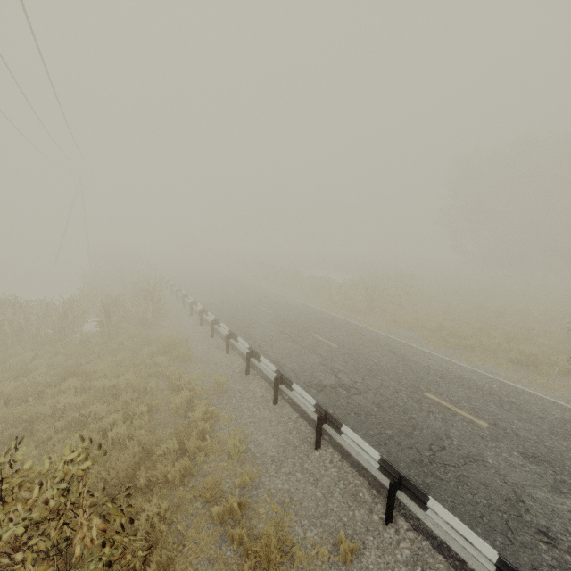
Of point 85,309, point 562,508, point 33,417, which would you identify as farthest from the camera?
point 85,309

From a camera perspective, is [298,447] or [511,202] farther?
[511,202]

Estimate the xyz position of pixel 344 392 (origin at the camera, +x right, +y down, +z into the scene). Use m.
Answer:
(1.84, 3.31, 8.88)

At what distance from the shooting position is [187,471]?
236 inches

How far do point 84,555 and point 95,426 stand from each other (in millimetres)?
3141

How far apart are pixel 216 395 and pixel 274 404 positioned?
186cm

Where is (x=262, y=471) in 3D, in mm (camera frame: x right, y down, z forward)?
(-486, 3973, 6098)

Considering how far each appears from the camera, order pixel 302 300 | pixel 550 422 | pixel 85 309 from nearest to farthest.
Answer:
pixel 550 422 < pixel 85 309 < pixel 302 300

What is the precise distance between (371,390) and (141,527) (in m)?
6.69

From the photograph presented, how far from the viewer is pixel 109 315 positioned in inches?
489

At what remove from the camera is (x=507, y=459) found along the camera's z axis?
6.35 m

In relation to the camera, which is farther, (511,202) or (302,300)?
(511,202)

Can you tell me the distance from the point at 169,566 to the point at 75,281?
108 ft

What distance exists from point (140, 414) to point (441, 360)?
35.8 feet

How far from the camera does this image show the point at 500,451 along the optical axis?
658 centimetres

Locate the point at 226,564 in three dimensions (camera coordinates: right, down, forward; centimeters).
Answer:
(-91, 429, 439)

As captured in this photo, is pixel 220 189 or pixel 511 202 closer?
pixel 511 202

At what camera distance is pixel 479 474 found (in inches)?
234

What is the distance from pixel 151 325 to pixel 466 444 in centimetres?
1383

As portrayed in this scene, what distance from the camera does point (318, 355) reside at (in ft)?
37.4

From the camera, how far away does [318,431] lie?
263 inches

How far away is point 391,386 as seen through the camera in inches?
363
